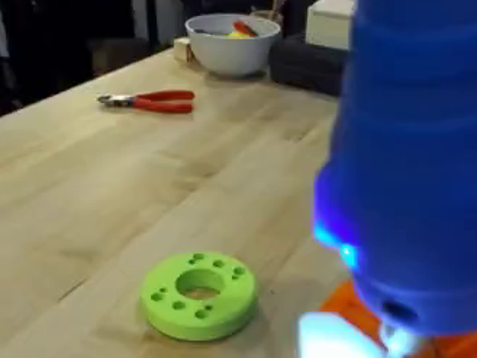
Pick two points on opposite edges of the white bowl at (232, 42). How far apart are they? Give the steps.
Actual size: about 12.5 cm
Opposite edges: (190, 45), (270, 45)
Apparent size = 270 - 190 = 80 px
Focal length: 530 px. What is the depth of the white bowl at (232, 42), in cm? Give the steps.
Depth = focal length * actual size / apparent size = 530 * 12.5 / 80 = 82.8 cm
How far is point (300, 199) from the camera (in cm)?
56.1
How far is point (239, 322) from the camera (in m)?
0.393
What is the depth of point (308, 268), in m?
0.465
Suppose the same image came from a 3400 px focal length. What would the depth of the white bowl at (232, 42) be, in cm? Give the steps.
Depth = focal length * actual size / apparent size = 3400 * 12.5 / 80 = 531.2 cm
